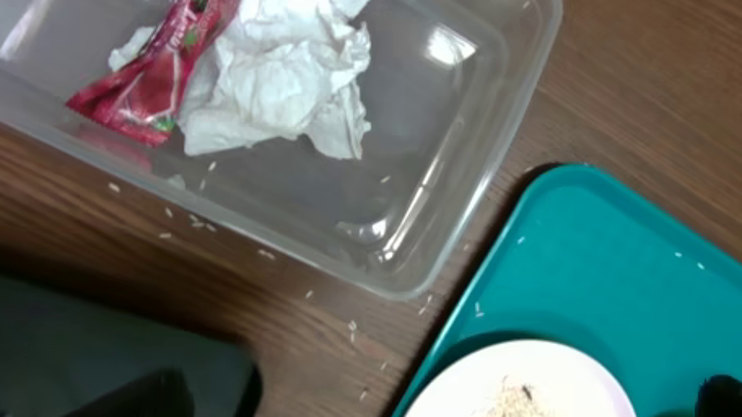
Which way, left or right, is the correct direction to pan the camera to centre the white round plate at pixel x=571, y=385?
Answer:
Right
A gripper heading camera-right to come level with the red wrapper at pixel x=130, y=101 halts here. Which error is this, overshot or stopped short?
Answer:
Overshot
